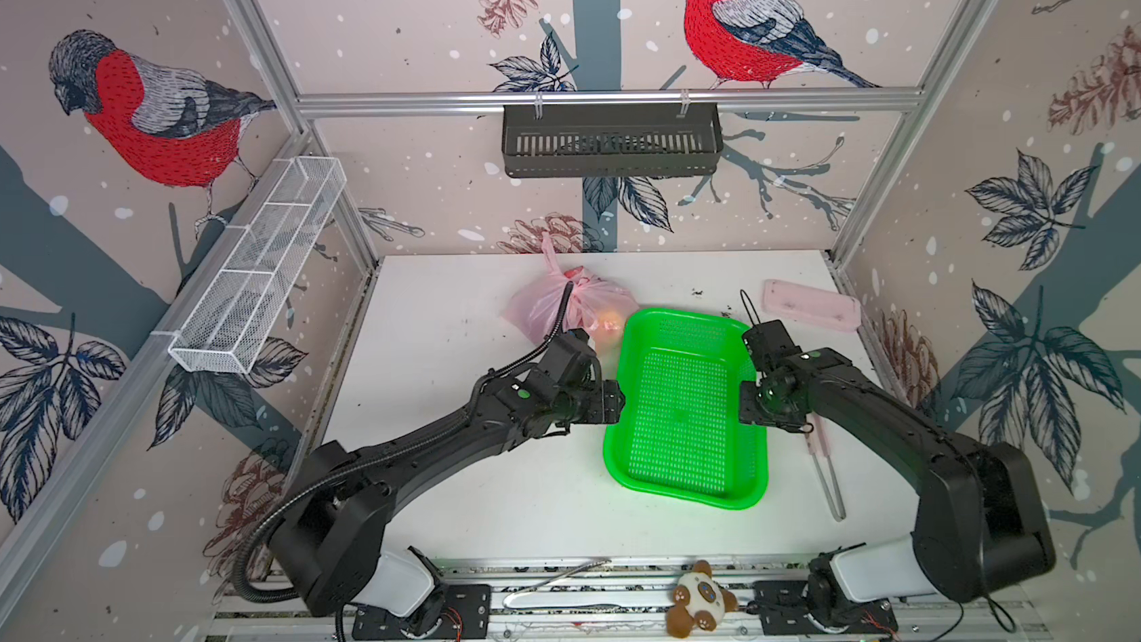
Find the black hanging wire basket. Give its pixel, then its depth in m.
(538, 140), 0.974 m
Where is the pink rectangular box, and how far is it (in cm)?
(822, 306), 110.6 cm
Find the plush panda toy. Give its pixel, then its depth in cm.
(699, 599), 73.0 cm
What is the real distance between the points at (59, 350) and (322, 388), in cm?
54.4
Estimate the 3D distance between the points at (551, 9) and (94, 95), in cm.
65.9
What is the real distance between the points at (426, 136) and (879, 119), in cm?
93.7
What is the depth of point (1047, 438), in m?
0.704
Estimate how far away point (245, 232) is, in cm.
78.5
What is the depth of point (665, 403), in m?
0.976
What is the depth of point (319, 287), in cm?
109.5
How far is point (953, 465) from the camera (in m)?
0.446
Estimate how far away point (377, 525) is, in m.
0.431
